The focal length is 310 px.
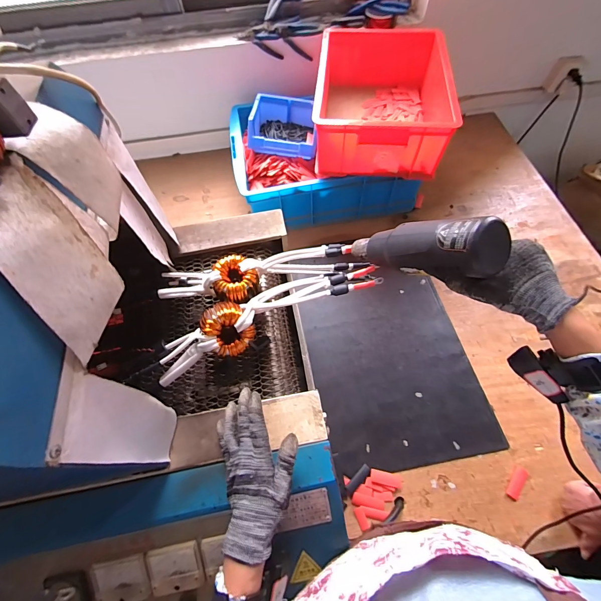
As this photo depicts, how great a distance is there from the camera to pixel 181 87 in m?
0.928

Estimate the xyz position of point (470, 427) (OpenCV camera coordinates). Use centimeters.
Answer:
(35.4, 26.5, 63.6)

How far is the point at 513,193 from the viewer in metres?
0.955

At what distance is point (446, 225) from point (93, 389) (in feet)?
1.311

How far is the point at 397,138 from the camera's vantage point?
64.9cm

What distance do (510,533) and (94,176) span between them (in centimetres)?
84.7

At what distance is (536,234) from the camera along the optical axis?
0.863 metres

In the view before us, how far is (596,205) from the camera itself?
126.5 centimetres

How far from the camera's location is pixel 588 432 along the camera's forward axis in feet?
1.088

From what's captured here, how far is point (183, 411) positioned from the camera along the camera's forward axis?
479mm

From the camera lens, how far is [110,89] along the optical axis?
878mm

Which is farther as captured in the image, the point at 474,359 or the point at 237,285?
the point at 474,359

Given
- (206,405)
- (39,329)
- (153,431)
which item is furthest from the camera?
(206,405)

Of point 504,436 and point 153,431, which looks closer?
point 153,431

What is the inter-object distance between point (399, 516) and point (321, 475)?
28.7cm

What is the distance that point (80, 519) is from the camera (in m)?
0.403

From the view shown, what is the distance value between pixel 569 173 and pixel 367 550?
5.790 feet

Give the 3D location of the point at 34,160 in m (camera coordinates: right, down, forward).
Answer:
(-0.235, -0.124, 0.270)

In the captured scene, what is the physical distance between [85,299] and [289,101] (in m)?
0.832

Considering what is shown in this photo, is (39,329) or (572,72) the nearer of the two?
(39,329)

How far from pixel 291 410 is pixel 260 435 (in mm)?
75

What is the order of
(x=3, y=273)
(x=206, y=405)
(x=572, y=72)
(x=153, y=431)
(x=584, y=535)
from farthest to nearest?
(x=572, y=72), (x=584, y=535), (x=206, y=405), (x=153, y=431), (x=3, y=273)

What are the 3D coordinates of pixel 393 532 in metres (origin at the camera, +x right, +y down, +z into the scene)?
(0.097, 0.242, 0.319)
